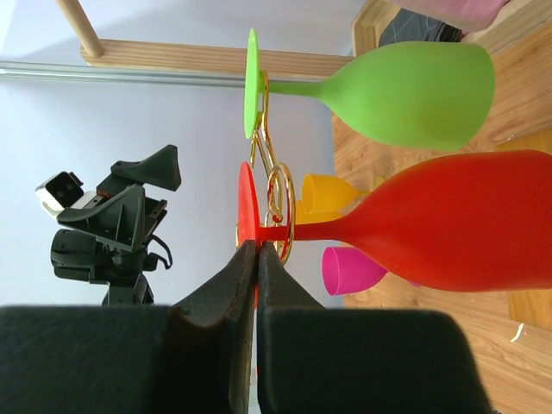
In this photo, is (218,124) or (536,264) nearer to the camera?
(536,264)

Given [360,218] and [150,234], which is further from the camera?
[150,234]

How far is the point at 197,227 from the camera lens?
95.7 centimetres

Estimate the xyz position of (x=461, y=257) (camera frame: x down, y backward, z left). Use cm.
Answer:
(2.5, -15.8, -9.0)

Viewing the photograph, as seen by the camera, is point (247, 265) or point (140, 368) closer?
point (140, 368)

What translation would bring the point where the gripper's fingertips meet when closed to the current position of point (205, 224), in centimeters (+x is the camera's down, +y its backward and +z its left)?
(3.8, -81.3, 18.8)

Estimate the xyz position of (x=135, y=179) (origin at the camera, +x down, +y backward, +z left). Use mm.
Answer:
(-36, -482, 198)

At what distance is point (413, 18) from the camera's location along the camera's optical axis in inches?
21.21

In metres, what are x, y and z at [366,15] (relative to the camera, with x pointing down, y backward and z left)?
(-0.392, -0.691, -0.192)

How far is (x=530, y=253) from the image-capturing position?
0.156 metres

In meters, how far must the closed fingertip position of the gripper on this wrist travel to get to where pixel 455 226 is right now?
0.094

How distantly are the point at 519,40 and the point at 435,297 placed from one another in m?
0.389

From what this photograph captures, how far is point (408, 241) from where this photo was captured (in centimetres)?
16.4

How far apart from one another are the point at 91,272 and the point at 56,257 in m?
0.050

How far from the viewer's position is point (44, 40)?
2.635ft

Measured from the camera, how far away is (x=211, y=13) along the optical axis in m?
0.730

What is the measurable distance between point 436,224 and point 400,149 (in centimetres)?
53.7

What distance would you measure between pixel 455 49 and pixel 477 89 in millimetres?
35

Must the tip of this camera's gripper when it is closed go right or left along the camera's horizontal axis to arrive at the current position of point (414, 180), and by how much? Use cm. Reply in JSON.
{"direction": "right", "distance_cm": 8.0}

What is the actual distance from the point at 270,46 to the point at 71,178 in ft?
2.014

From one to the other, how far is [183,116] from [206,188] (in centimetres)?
22.5

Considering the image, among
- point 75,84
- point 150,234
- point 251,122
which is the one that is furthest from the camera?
point 75,84

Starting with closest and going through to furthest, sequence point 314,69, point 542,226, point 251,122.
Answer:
1. point 542,226
2. point 251,122
3. point 314,69

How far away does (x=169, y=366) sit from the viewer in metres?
0.034

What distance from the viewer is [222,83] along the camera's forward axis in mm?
1004

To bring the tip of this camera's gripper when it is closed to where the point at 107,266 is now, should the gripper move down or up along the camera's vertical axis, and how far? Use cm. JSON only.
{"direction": "down", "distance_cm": 6.9}

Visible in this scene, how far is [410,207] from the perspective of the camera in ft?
0.542
